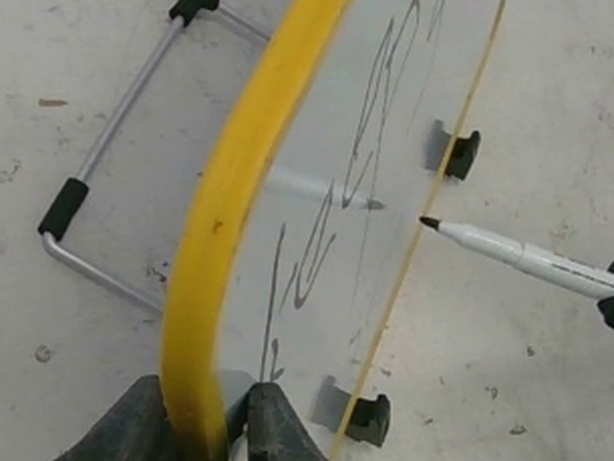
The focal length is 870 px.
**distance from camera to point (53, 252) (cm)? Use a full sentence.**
The camera is separated from point (53, 252) by 34.8 centimeters.

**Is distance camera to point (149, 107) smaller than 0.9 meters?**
yes

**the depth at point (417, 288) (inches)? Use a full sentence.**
From where the picture was taken, point (417, 288) is about 17.4 inches away.

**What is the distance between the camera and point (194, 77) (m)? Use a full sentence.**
Relative to the camera, point (194, 77) sits at a depth of 0.414 meters.

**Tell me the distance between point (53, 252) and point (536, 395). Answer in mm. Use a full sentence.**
From point (53, 252) to point (536, 395) it is 261 millimeters.

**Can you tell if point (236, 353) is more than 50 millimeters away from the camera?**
yes

